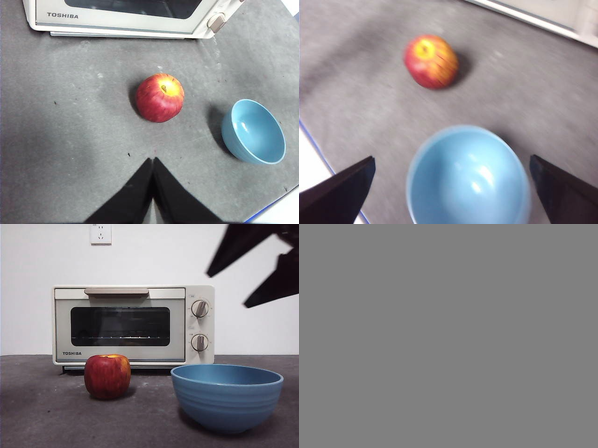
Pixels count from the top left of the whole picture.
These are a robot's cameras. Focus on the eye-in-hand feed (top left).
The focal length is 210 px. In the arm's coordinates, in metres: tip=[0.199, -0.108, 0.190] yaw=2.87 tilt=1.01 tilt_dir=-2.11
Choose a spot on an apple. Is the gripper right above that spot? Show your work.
Apple: at (160, 98)
Spot straight below the gripper: (97, 213)
Error right in the picture ≈ 0.054 m
Error up in the picture ≈ 0.142 m
Picture right, in the arm's axes = (cos(yaw), sin(yaw)) = (cos(2.87), sin(2.87)) = (-0.963, 0.268)
Picture up, in the arm's axes = (-sin(yaw), cos(yaw)) = (-0.268, -0.963)
Move = error right × picture right + error up × picture up = 0.054 × (-0.963, 0.268) + 0.142 × (-0.268, -0.963) = (-0.090, -0.122) m
Target = tip + move = (0.199, -0.108) + (-0.090, -0.122) = (0.109, -0.230) m
Length of the move = √((-0.090)² + (-0.122)²) = 0.152 m
Lined up (within 0.02 m)? 0.152 ≥ 0.02, so no
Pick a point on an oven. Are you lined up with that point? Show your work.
Oven: at (126, 20)
Spot straight below the gripper: (97, 213)
Error right in the picture ≈ -0.007 m (as if seen from straight overhead; perspective puts the point's pixel right of the landing spot)
Error up in the picture ≈ 0.280 m
Picture right, in the arm's axes = (cos(yaw), sin(yaw)) = (cos(2.87), sin(2.87)) = (-0.963, 0.268)
Picture up, in the arm's axes = (-sin(yaw), cos(yaw)) = (-0.268, -0.963)
Move = error right × picture right + error up × picture up = -0.007 × (-0.963, 0.268) + 0.280 × (-0.268, -0.963) = (-0.068, -0.272) m
Target = tip + move = (0.199, -0.108) + (-0.068, -0.272) = (0.131, -0.380) m
Length of the move = √((-0.068)² + (-0.272)²) = 0.280 m
Lined up (within 0.02 m)? 0.280 ≥ 0.02, so no
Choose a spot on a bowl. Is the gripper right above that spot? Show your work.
Bowl: at (253, 131)
Spot straight below the gripper: (97, 213)
Error right in the picture ≈ 0.282 m
Error up in the picture ≈ 0.164 m
Picture right, in the arm's axes = (cos(yaw), sin(yaw)) = (cos(2.87), sin(2.87)) = (-0.963, 0.268)
Picture up, in the arm's axes = (-sin(yaw), cos(yaw)) = (-0.268, -0.963)
Move = error right × picture right + error up × picture up = 0.282 × (-0.963, 0.268) + 0.164 × (-0.268, -0.963) = (-0.316, -0.082) m
Target = tip + move = (0.199, -0.108) + (-0.316, -0.082) = (-0.117, -0.190) m
Length of the move = √((-0.316)² + (-0.082)²) = 0.326 m
Lined up (within 0.02 m)? 0.326 ≥ 0.02, so no
